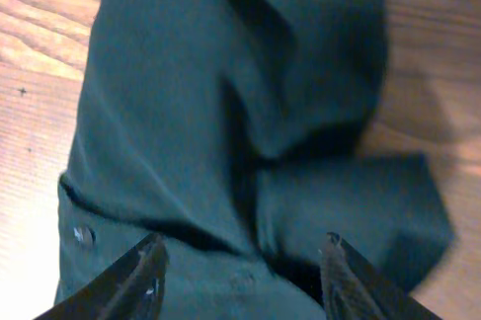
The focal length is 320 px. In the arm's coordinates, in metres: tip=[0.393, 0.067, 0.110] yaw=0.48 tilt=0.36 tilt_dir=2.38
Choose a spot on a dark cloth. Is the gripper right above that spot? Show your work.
Dark cloth: pixel (237, 61)
Spot straight below the gripper: (265, 182)
Offset right in the image ≈ -0.015 m
Offset up in the image ≈ 0.072 m
Image right, in the arm's axes = (cos(yaw), sin(yaw)) = (cos(0.48), sin(0.48)) = (0.887, 0.462)
Image up, in the arm's axes = (-sin(yaw), cos(yaw)) = (-0.462, 0.887)
Move = offset right * image right + offset up * image up = -0.015 * (0.887, 0.462) + 0.072 * (-0.462, 0.887) = (-0.047, 0.057) m
Goal = tip + move = (0.393, 0.067) + (-0.047, 0.057) = (0.346, 0.124) m
Length of the move = sqrt((-0.047)^2 + 0.057^2) = 0.074 m
Lined up (within 0.02 m)? 0.074 >= 0.02, so no
